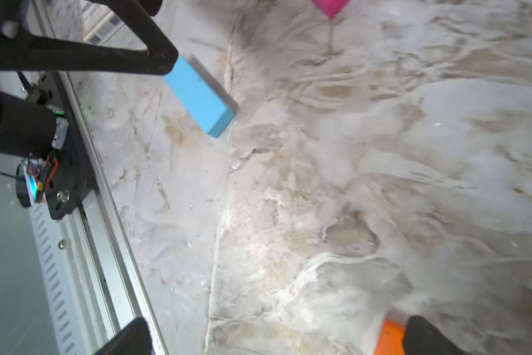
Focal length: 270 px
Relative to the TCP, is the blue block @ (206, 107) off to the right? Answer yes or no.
no
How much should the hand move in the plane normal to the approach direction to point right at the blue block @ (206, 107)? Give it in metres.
0.065 m to the left, then 0.036 m up
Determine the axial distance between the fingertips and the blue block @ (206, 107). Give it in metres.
0.170 m
